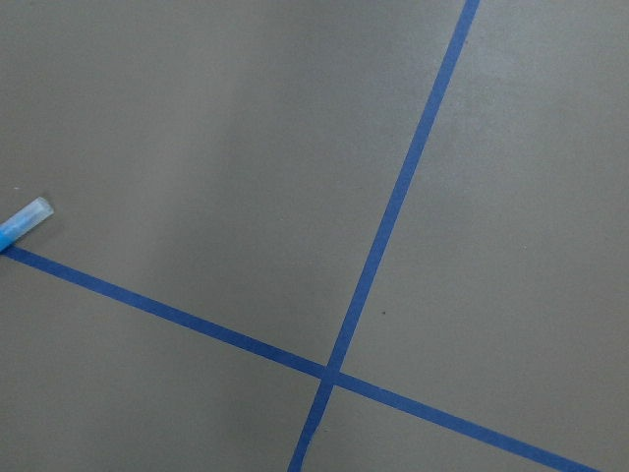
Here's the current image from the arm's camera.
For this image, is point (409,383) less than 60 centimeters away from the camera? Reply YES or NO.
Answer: YES
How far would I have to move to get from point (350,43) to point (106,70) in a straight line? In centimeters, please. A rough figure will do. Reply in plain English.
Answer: The direct distance between point (350,43) and point (106,70) works out to 19 centimeters.
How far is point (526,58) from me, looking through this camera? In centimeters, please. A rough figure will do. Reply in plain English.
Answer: The camera sees point (526,58) at a depth of 34 centimeters.
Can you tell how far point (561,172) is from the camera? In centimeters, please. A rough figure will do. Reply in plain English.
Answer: From the lens, point (561,172) is about 34 centimeters away.
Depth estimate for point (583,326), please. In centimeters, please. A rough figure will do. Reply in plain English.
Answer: From the lens, point (583,326) is about 33 centimeters away.
